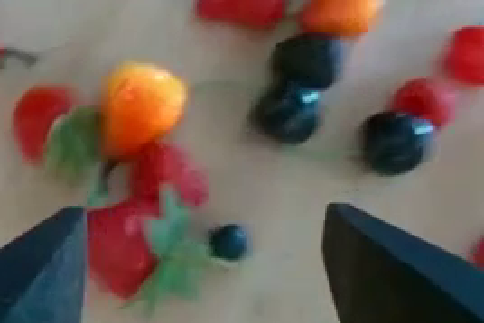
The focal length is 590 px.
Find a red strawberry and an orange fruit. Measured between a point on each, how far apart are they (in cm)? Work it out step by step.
Red strawberry: pixel (129, 249), depth ≈ 17.6 cm
Orange fruit: pixel (141, 101), depth ≈ 19.3 cm
Difference across the image ≈ 4.5 cm
Depth difference = 19.3 - 17.6 = 1.7 cm
Straight-line distance = √(difference across the image² + depth difference²) = √(4.5² + 1.7²) = 4.8 cm
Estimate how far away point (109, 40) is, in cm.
22.2
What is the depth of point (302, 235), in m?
0.22
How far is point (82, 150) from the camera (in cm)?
19.8
